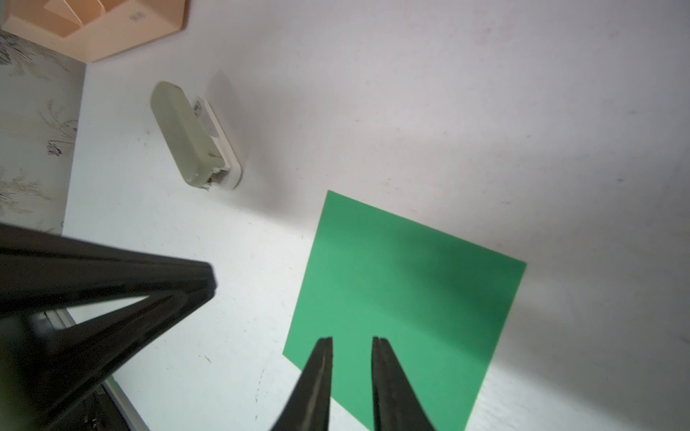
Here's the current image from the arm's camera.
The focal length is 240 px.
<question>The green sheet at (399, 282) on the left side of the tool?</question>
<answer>No.</answer>
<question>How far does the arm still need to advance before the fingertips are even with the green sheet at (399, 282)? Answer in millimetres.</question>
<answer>46 millimetres.</answer>
